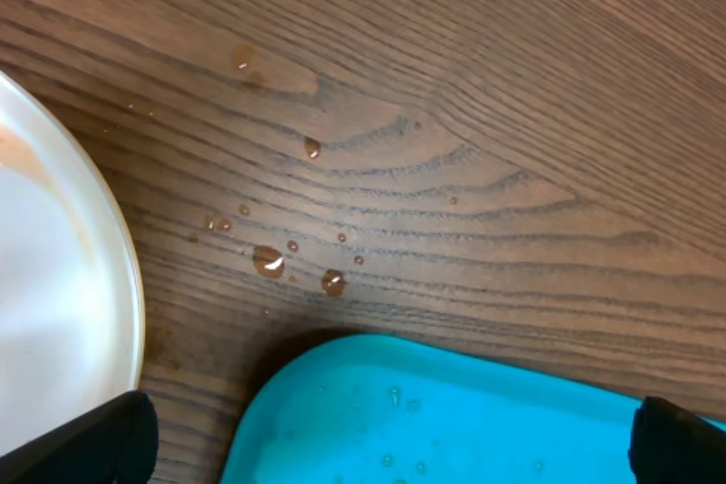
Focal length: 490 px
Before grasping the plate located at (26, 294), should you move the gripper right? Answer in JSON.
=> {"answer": false}
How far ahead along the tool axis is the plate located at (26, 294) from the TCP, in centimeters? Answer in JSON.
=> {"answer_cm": 6.3}
